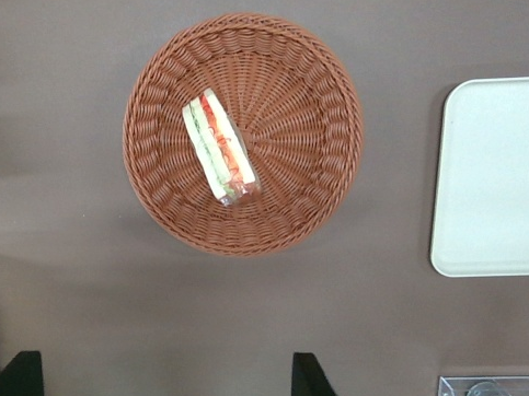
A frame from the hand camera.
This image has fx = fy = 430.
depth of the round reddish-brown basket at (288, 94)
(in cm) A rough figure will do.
54 centimetres
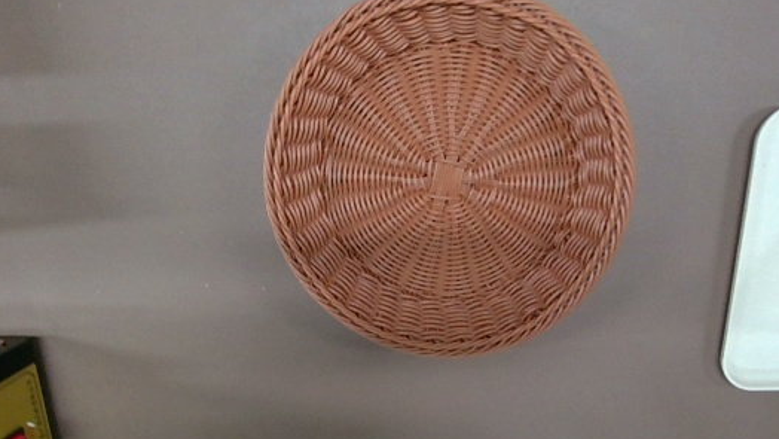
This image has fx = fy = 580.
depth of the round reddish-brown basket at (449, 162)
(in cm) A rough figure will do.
49 centimetres
